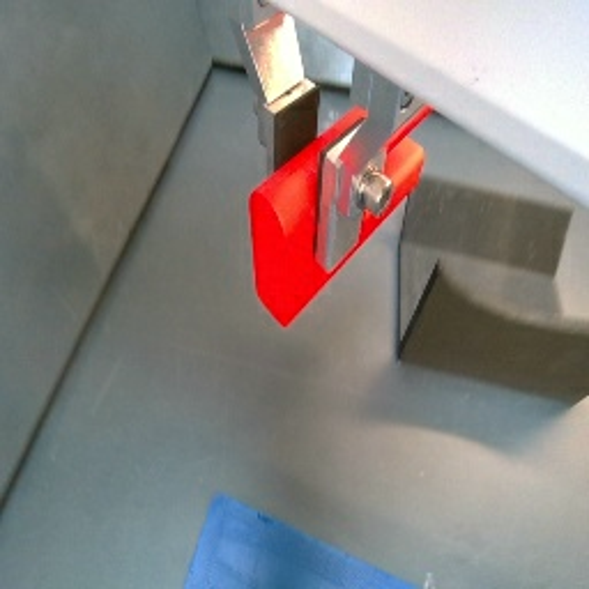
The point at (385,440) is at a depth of 0.221 m.
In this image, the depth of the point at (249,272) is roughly 0.272 m.
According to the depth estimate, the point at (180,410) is 0.224 m from the camera.
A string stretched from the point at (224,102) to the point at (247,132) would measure 0.044 m.
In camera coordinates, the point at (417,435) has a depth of 0.223 m.
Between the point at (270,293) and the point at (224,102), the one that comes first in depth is the point at (270,293).
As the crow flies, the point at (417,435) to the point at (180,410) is 0.148 m.
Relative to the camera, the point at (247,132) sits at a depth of 0.345 m.
